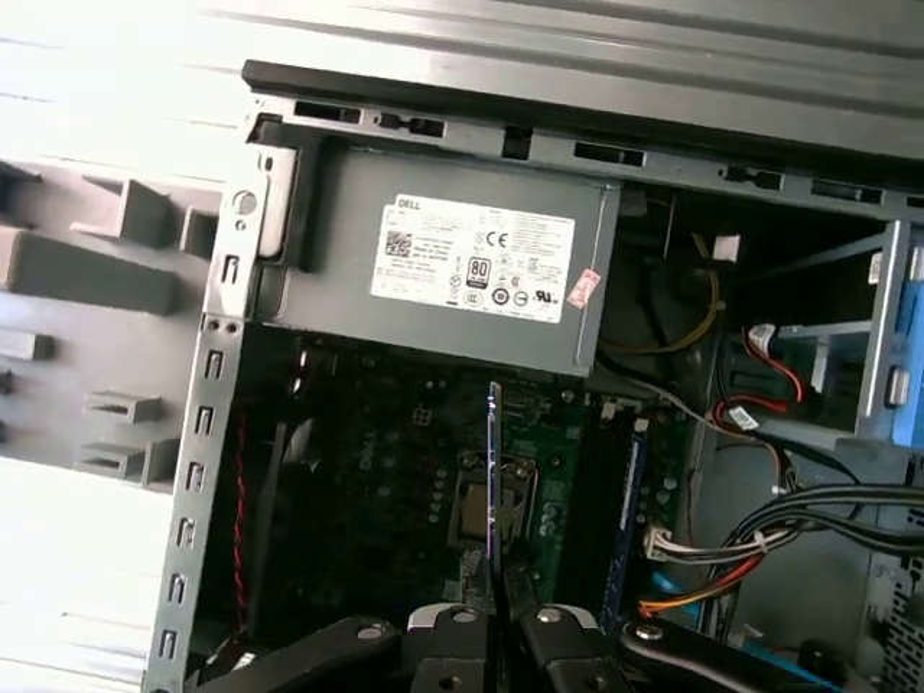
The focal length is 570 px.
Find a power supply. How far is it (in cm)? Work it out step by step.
Location: (446, 260)
Endpoints: (302, 229), (603, 279)
Size in the image = √((603 − 302)² + (279 − 229)²) = 305 px
Actual size ≈ 12.4 cm
Depth = focal length × actual size ÷ size in the image = 570 × 12.4 ÷ 305 = 23.2 cm
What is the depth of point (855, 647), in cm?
38.2
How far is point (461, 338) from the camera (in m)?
0.232
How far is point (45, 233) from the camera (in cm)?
39.6
